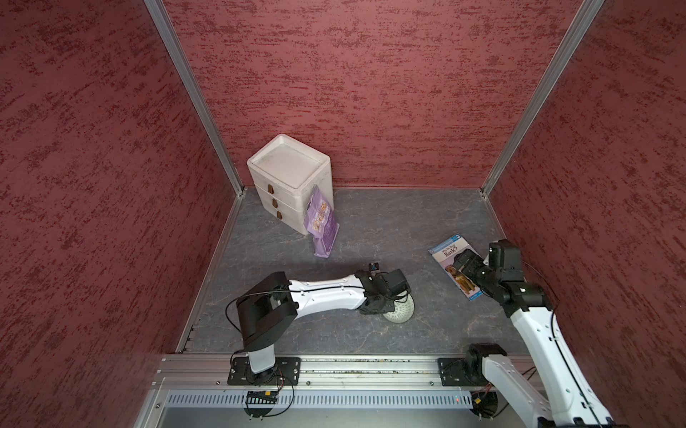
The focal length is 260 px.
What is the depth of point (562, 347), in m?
0.45
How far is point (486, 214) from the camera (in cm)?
115.5
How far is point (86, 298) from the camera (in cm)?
54.7
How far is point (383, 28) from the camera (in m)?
0.76
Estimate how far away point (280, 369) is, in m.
0.75
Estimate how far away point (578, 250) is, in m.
0.77
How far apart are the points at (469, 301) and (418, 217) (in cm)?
39.0
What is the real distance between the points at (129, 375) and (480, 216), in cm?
129.4
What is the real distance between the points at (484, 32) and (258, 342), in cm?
99.6
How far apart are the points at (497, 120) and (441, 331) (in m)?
0.80
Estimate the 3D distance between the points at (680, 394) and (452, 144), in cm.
89.4
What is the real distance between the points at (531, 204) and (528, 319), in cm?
64.6
